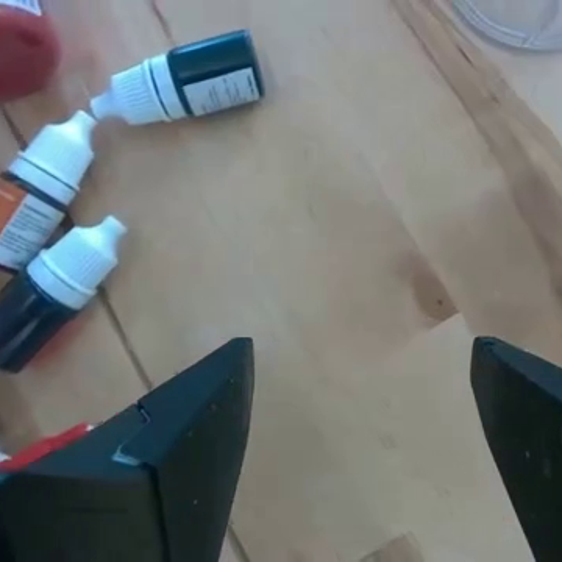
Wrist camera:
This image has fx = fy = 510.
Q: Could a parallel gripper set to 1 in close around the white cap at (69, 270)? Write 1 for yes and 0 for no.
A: 1
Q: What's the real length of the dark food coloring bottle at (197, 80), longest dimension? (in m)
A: 0.049 m
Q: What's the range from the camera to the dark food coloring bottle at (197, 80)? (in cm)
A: 13.7 cm
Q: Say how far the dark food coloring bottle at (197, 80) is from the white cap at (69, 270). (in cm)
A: 6.1 cm
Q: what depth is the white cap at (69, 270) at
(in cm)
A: 13.3 cm
